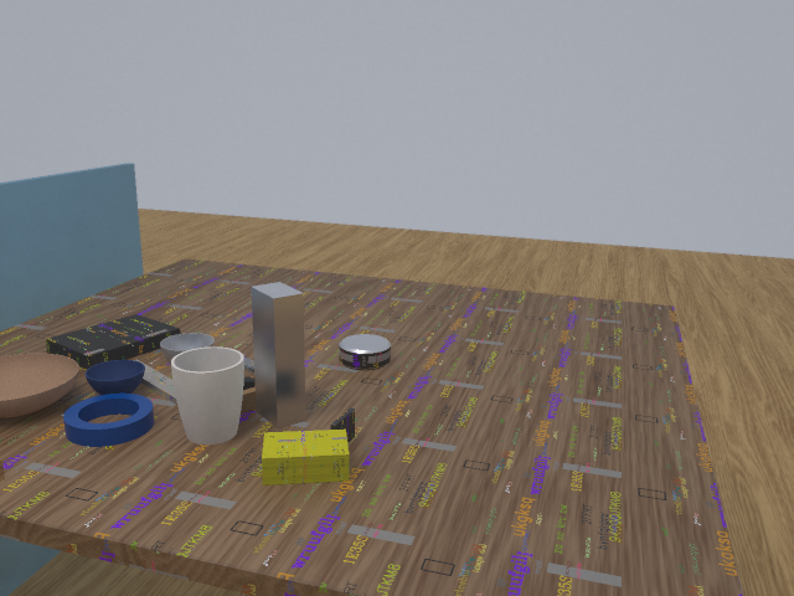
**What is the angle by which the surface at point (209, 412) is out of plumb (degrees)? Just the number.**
8

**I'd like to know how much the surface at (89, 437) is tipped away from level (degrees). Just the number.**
90

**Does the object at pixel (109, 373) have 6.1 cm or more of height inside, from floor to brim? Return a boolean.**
false

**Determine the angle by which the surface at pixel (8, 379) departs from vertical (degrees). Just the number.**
54

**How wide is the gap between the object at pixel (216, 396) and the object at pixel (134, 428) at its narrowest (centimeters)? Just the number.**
4.6

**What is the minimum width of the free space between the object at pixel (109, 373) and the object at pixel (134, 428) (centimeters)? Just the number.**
1.2

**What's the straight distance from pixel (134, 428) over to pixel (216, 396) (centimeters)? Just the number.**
12.7

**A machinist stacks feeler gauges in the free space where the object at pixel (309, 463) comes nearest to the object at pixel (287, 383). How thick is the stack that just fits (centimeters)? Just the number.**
7.8

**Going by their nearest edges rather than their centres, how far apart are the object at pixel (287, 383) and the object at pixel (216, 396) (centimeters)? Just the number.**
3.1

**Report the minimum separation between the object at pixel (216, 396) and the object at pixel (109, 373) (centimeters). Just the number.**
11.9

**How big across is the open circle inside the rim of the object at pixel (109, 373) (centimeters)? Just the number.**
7.7

